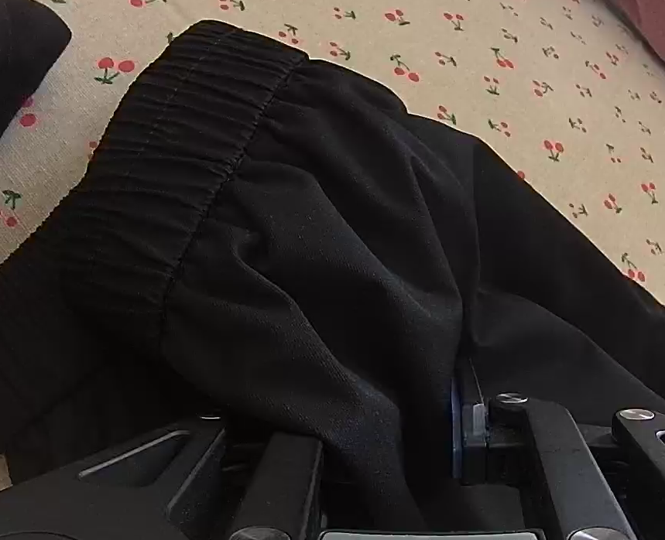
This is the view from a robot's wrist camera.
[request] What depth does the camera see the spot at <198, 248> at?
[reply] 4.5 inches.
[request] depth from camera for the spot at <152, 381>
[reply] It's 5.6 inches away.
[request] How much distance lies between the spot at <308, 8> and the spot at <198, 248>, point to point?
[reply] Around 8.1 inches, point to point.
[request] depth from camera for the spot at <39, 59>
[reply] Roughly 6.8 inches.
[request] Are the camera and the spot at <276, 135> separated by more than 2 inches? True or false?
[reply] true
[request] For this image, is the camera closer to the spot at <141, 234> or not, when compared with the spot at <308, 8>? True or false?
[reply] true
